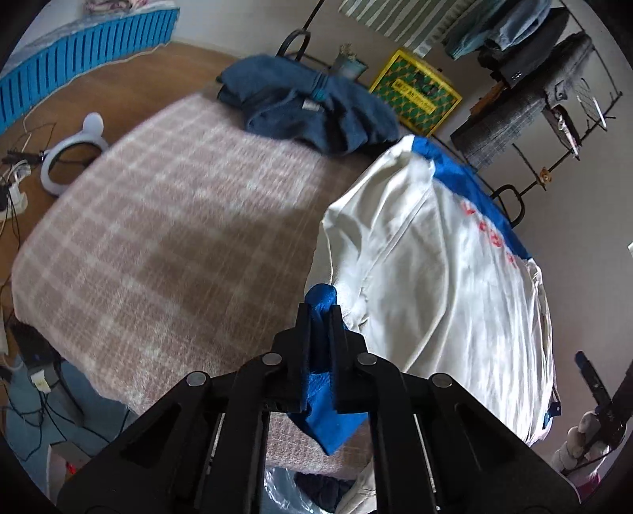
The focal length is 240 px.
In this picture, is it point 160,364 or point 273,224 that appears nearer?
point 160,364

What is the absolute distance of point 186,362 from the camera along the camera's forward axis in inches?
5.57

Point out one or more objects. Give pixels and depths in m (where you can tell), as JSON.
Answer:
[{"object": "white ring light", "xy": [75, 154]}, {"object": "dark blue garment", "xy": [309, 106], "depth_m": 0.315}, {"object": "checked blanket", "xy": [166, 237], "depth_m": 0.181}]

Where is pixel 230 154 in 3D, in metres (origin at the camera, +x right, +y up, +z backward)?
(-0.107, 0.120, -0.268)

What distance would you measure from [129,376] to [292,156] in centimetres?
30.9

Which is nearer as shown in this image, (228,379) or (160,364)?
(228,379)

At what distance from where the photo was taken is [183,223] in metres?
0.20

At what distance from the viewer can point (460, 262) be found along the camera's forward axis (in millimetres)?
307

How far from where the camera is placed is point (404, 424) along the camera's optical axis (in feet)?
0.15

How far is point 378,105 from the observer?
39.6 centimetres

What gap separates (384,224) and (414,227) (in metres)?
0.06

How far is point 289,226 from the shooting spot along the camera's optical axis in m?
0.25

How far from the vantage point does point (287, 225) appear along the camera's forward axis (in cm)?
24.6

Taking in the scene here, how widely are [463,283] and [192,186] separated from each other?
35.7 centimetres

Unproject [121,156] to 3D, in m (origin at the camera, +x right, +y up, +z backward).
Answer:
(-0.222, 0.109, -0.192)

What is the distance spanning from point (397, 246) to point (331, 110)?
22.6 centimetres

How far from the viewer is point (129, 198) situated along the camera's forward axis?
0.18 meters

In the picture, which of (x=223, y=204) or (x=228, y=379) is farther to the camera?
(x=223, y=204)
